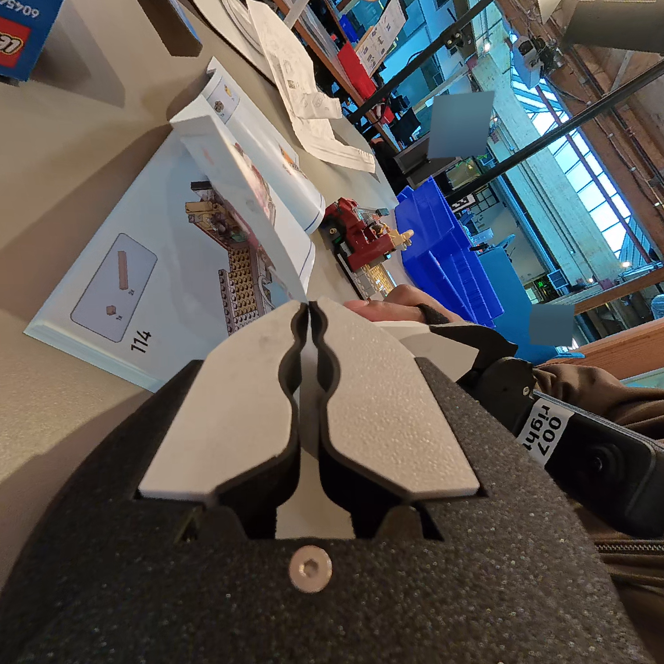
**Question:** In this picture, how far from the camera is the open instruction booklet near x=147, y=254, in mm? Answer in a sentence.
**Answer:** The camera is separated from the open instruction booklet near x=147, y=254 by 161 mm.

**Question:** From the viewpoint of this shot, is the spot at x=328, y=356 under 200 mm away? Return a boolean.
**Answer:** True

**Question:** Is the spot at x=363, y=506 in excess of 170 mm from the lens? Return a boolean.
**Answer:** False

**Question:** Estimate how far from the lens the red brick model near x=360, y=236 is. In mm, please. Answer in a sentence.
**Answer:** The red brick model near x=360, y=236 is at a depth of 366 mm.

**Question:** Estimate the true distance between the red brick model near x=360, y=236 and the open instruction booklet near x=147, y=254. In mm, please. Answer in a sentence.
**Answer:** Between the red brick model near x=360, y=236 and the open instruction booklet near x=147, y=254, the distance is 244 mm.

